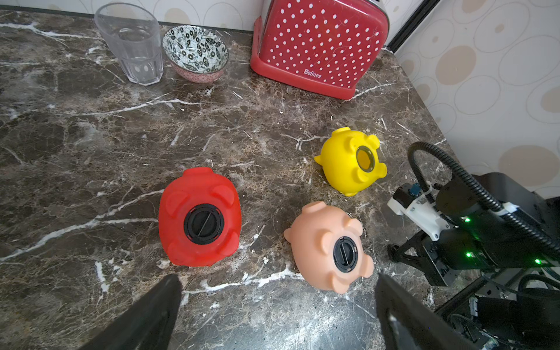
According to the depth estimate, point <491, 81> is 0.564 metres from the camera.
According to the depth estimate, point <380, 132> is 0.537 metres from the camera.
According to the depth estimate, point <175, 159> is 0.340 metres from the camera.
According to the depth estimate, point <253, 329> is 0.285 metres from the camera.
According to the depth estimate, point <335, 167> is 0.357 metres from the camera.
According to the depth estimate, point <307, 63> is 0.432 metres from the camera.
